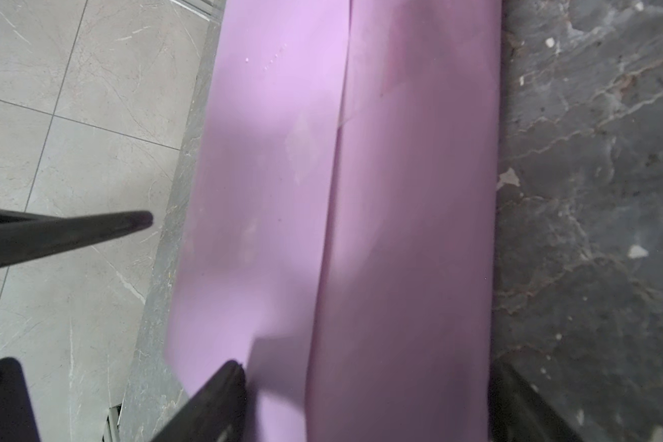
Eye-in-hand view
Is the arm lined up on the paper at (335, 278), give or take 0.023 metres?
No
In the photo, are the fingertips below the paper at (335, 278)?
Yes
